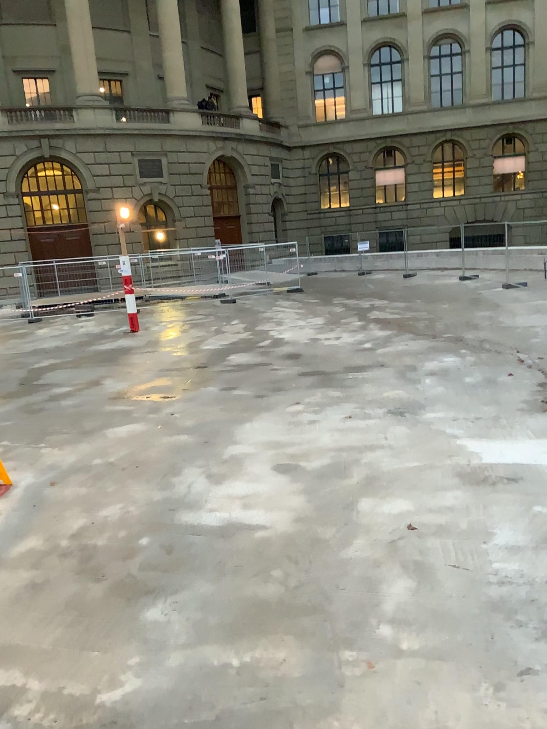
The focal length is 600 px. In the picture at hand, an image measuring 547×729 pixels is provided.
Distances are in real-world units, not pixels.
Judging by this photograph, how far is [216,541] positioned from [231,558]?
0.26 metres

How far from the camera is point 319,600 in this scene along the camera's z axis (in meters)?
3.58

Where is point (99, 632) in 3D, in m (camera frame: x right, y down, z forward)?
(-0.99, 1.58, 3.47)

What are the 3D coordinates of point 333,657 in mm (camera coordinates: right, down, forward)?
(315, 1556, 3121)

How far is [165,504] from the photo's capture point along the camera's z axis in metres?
4.91

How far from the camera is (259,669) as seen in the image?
309 cm

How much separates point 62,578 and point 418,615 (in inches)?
91.0

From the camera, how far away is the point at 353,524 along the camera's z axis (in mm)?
4352

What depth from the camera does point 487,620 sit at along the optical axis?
10.7ft

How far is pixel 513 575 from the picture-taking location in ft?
11.9

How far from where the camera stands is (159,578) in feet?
12.9

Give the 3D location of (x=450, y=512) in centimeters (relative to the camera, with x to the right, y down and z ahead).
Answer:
(129, 113, 437)

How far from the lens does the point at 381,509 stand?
14.8ft

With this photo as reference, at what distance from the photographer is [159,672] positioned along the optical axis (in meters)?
3.12
